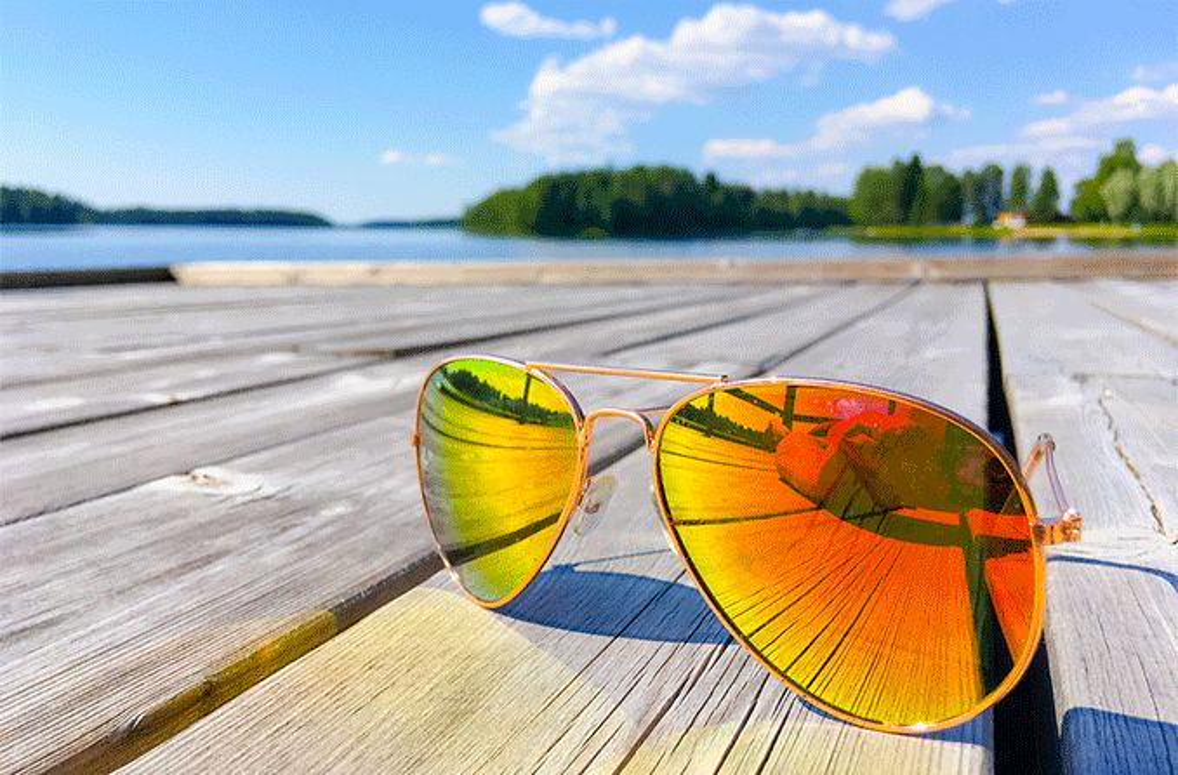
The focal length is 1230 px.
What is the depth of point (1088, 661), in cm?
21.6
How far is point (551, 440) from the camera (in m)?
0.27
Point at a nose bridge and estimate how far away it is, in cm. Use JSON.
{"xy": [621, 416], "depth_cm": 25.3}
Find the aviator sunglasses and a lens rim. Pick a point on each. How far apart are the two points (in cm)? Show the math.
Aviator sunglasses: at (772, 523), depth ~ 22.9 cm
Lens rim: at (921, 405), depth ~ 21.4 cm
Difference across the image ~ 3.3 cm
Depth difference = 22.9 - 21.4 = 1.5 cm
Straight-line distance = sqrt(difference across the image**2 + depth difference**2) = sqrt(3.3**2 + 1.5**2) = 3.6 cm
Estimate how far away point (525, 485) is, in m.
0.27
